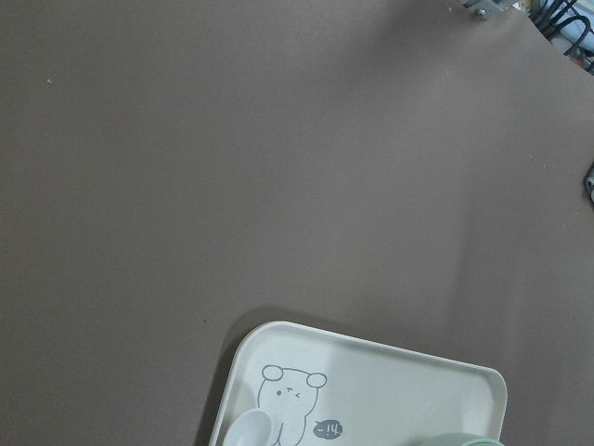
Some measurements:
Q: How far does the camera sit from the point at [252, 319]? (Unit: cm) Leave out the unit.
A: 32.7
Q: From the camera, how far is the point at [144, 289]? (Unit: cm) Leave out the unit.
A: 29.1
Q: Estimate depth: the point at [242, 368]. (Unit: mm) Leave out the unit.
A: 321
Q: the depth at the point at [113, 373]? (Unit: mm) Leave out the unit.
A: 282
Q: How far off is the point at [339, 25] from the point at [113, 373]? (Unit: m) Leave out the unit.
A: 0.316
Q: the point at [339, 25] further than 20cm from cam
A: Yes.
